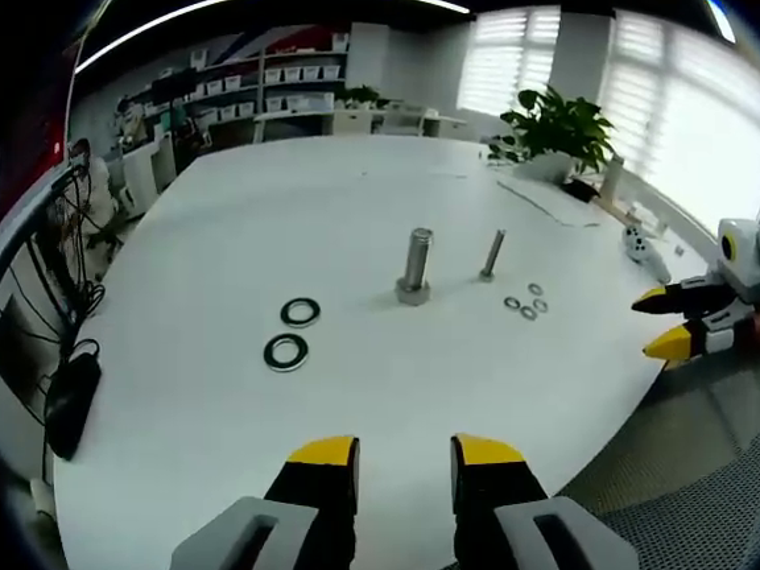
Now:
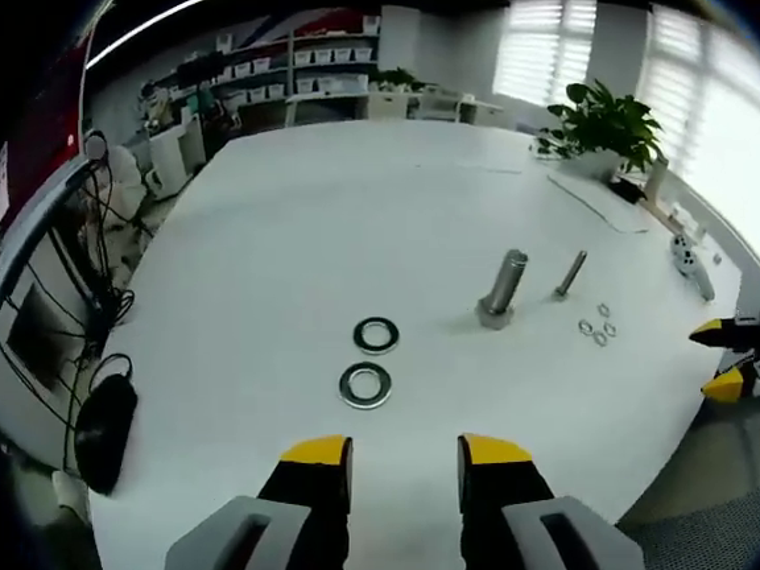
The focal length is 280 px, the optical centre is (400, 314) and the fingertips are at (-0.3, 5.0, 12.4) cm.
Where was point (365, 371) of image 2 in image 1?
[286, 341]
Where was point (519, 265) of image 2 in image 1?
[424, 241]
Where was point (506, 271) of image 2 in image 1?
[414, 248]
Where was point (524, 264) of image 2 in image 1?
[428, 238]
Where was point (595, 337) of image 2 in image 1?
[523, 311]
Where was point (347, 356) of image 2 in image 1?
[273, 330]
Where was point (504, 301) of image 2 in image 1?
[418, 277]
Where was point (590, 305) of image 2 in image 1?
[519, 284]
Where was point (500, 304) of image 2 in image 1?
[415, 280]
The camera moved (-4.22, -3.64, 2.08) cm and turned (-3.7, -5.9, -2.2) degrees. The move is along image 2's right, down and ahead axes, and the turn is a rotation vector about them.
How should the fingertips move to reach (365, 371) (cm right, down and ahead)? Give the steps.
In image 1: (286, 341)
Lens distortion: small
Without the rotation = (286, 341) rotated by (3.7, 5.9, 2.2) degrees = (318, 319)
Parallax in y = 319 − 371 = -52 px
Pixels from centre = 319 − 314 = 5 px
Depth = (focal length × move down − pixels from centre × move ahead) / parallax = (280 × (-3.64) − 5 × 2.08) / (-52) = (-1019.2 − 10.4) / (-52) = -1029.6 / (-52) = 19.8 cm
Right of the camera = (x − centre x) × depth / focal length = (365 − 400) × 19.8 / 280 = -2.5 cm
Down from the camera = (y − centre y) × depth / focal length = (371 − 314) × 19.8 / 280 = 4.0 cm
Offset = (right, down, depth) − fingertips = (-2.5, 4.0, 19.8) − (-0.3, 5.0, 12.4) = (-2.2, -1.0, 7.4) cm
If I closed now, would that point be between the fingertips? no
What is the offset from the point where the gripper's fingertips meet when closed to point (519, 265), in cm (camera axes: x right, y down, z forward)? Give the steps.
In image 1: (424, 241)
Lens distortion: too large to triangulate
Depth ≈ 19.1 cm
Right of the camera ≈ 8.8 cm
Down from the camera ≈ -3.6 cm
Offset = (right, down, depth) − fingertips = (8.8, -3.6, 19.1) − (-0.3, 5.0, 12.4) = (9.1, -8.6, 6.7) cm
If I closed now, would that point be between the fingertips? no
